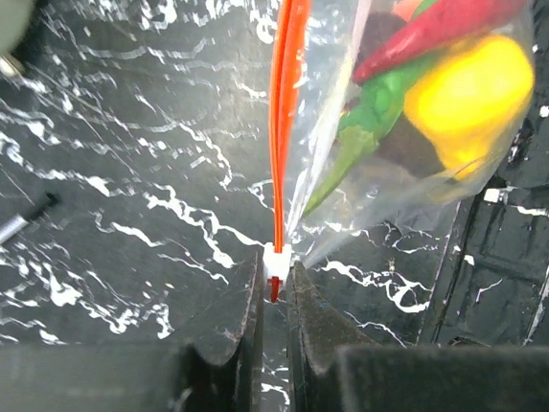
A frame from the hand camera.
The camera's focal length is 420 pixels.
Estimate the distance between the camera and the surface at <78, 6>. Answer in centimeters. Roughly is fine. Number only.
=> 46
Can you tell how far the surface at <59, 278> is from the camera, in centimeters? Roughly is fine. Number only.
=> 45
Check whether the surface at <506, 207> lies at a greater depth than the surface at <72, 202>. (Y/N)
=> N
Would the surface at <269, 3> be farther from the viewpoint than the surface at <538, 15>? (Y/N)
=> Y
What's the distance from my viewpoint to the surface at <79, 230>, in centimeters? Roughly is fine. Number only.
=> 44
